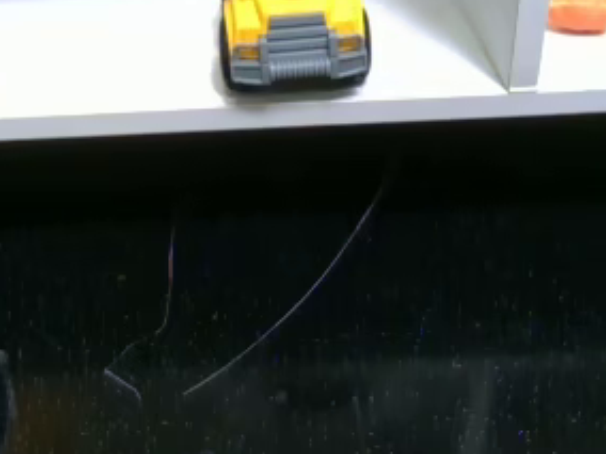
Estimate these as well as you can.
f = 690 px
Relative to the camera, the spot at column 94, row 246 sits at a depth of 37.5 cm.
The range from the camera to the spot at column 530, row 71 is 28.5 cm.
The vector from the spot at column 530, row 71 to the black table at column 314, row 290 has a length of 14.2 cm.
In this image, the depth of the spot at column 423, row 286 is roughly 33.8 cm.
